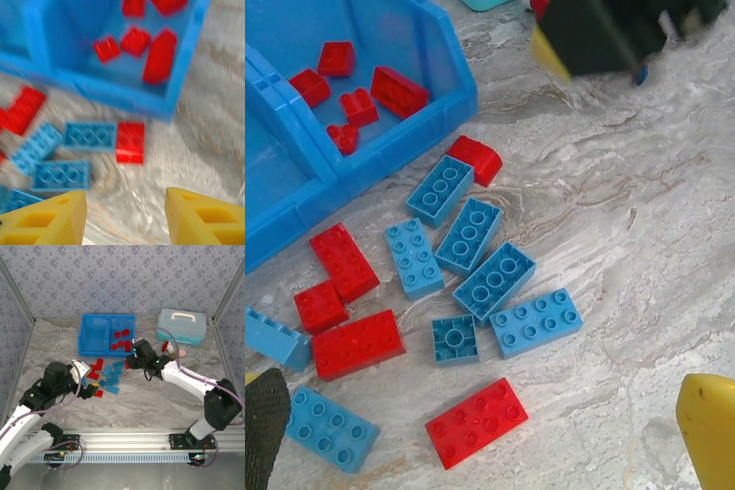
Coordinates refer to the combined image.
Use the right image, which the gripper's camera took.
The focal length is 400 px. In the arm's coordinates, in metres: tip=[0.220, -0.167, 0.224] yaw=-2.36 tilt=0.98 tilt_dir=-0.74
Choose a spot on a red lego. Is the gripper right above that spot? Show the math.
Red lego: at (476, 422)
Going straight down, the gripper lands at: (498, 453)
Offset right in the picture: about -0.014 m
Offset up in the picture: about 0.017 m
Picture right, in the arm's axes = (cos(yaw), sin(yaw)) = (cos(-2.36), sin(-2.36)) = (-0.710, -0.704)
Picture up, in the arm's axes = (-sin(yaw), cos(yaw)) = (0.704, -0.710)
Move = offset right * picture right + offset up * picture up = -0.014 * (-0.710, -0.704) + 0.017 * (0.704, -0.710) = (0.022, -0.002) m
Goal = tip + move = (0.220, -0.167) + (0.022, -0.002) = (0.242, -0.169) m
Distance to move = sqrt(0.022^2 + (-0.002)^2) = 0.022 m
Lined up (within 0.02 m)? 0.022 >= 0.02, so no
